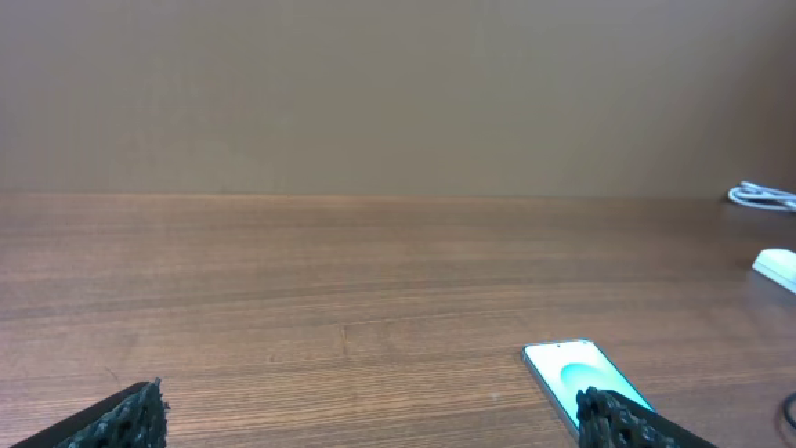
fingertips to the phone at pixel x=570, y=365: 12 in
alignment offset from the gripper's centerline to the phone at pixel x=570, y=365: right 6 in, down 7 in
